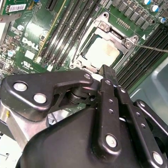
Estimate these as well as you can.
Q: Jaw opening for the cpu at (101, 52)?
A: roughly 1.7 inches
